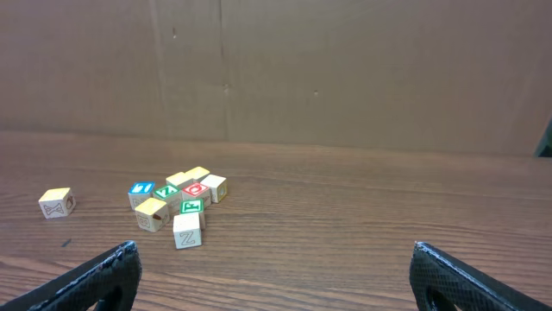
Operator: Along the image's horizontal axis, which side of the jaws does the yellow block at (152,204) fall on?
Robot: Left.
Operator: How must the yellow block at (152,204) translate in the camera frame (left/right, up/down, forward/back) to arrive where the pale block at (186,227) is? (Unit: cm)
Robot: 6.0 centimetres to the right; 2.0 centimetres down; 4.3 centimetres back.
